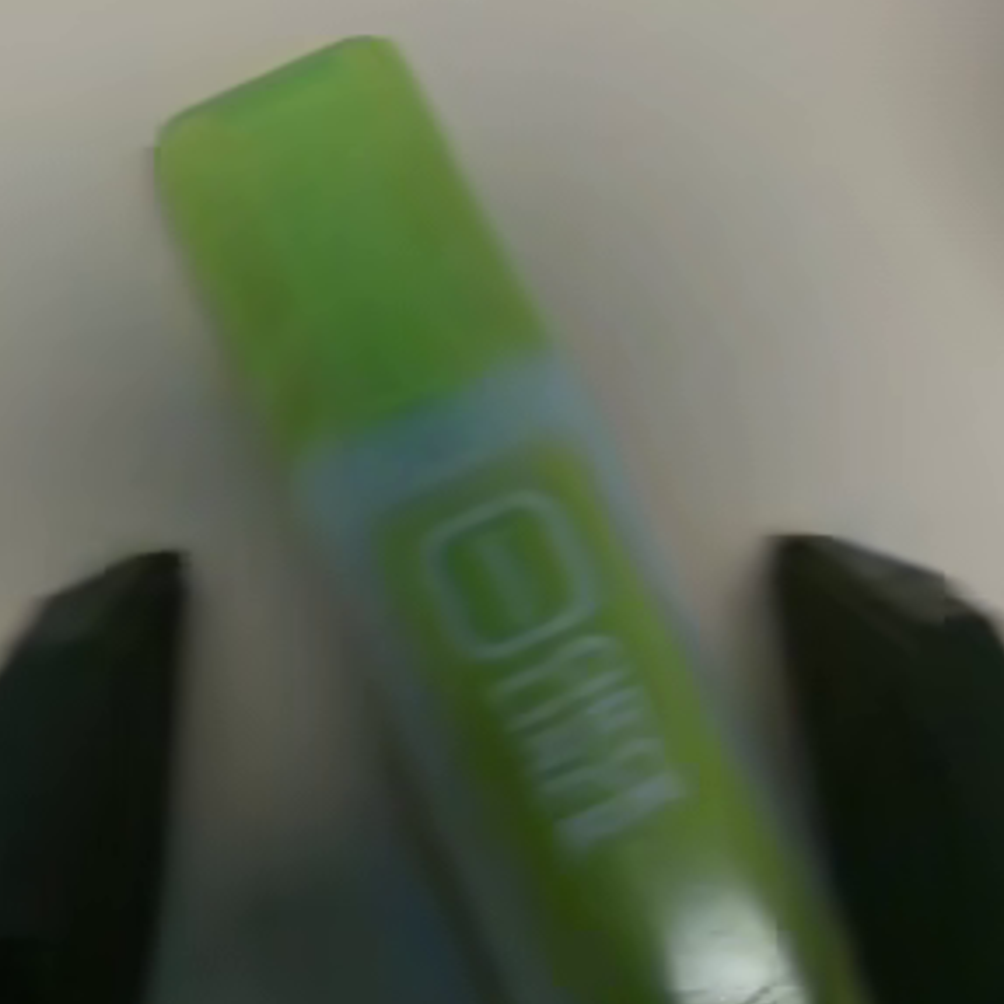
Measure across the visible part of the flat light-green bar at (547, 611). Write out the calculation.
True size ≈ 2.5 cm
Edges: (377, 685), (654, 566)
Size in pixels = √((654 − 377)² + (685 − 566)²) = 301 px
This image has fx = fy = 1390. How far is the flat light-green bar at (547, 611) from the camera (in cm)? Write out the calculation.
Distance = focal length × true size / size in pixels = 1390 × 2.5 / 301 = 11.5 cm
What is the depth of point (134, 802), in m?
0.10
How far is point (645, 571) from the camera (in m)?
0.11
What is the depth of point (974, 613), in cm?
9.8
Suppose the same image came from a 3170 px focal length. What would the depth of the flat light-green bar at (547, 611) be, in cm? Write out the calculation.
Distance = focal length × true size / size in pixels = 3170 × 2.5 / 301 = 26.3 cm
